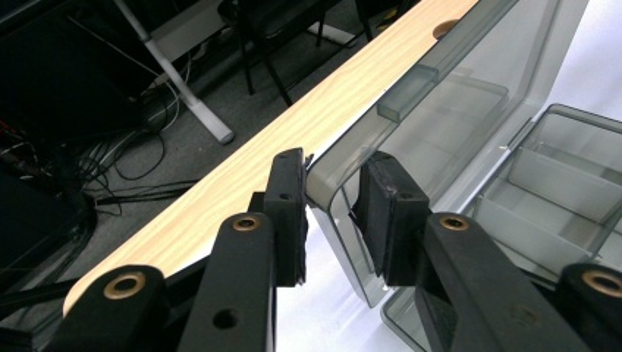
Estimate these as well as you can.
How far away from the viewer does point [63, 228] sit?
120 cm
Is point [327, 319] or is point [57, 195] the farther one from the camera?
point [57, 195]
Find the distance between point [100, 297] and the camera.
6 cm
When you look at this picture and think about how far things are from the camera, which would you say is nearer, point [57, 87] or point [294, 63]?
point [57, 87]
please estimate depth for point [110, 126]
146 cm
